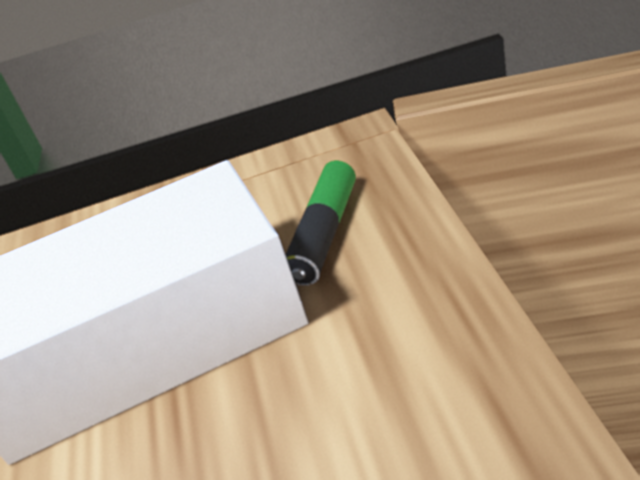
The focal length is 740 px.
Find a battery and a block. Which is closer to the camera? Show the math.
Battery: at (319, 222), depth ≈ 20.3 cm
Block: at (136, 306), depth ≈ 16.5 cm
Comparison: 16.5 < 20.3
Closer: block
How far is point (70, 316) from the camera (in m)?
0.163
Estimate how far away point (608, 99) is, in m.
0.250
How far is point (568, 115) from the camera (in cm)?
25.4
